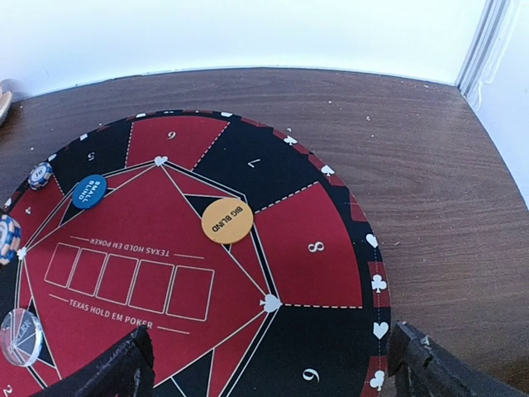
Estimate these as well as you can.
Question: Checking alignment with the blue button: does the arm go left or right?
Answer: Looks like left.

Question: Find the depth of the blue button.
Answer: Maybe 279 mm.

